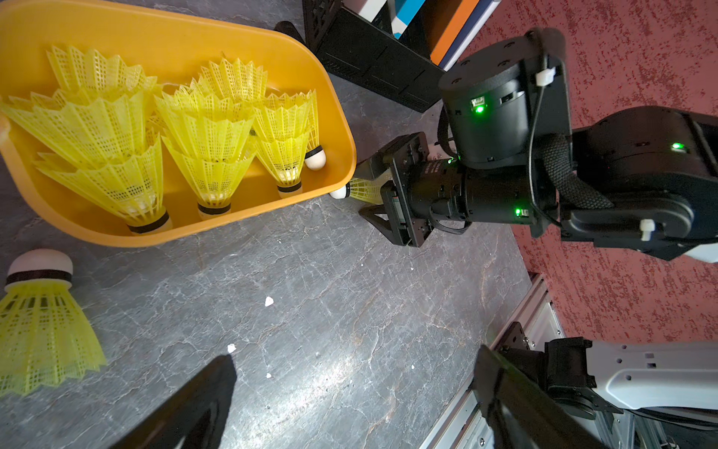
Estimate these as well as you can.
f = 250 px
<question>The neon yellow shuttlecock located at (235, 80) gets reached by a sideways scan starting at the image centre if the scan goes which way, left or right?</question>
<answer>left</answer>
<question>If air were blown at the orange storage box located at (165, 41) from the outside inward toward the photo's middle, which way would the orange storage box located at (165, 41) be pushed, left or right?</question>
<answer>right</answer>
